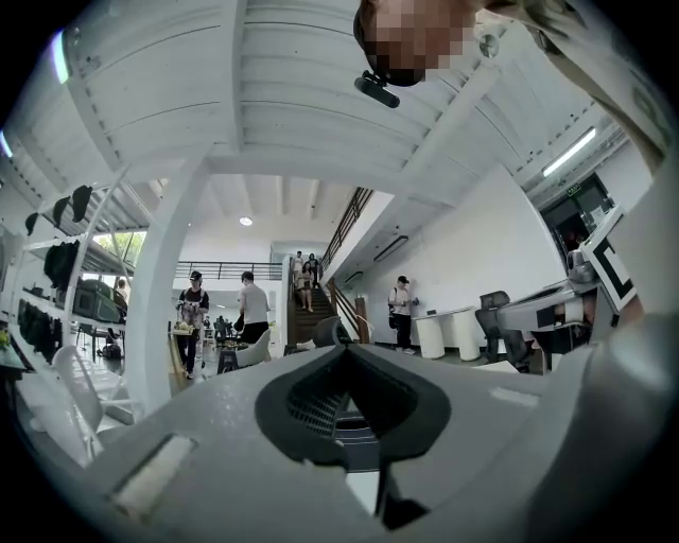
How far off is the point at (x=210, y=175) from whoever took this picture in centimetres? 128 cm
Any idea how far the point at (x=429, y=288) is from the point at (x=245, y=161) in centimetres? 349 cm
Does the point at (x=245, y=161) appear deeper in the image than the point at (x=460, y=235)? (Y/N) N
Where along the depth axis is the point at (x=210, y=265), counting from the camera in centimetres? 493 cm
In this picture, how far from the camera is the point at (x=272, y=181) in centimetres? 463 cm
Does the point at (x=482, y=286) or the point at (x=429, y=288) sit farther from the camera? The point at (x=429, y=288)
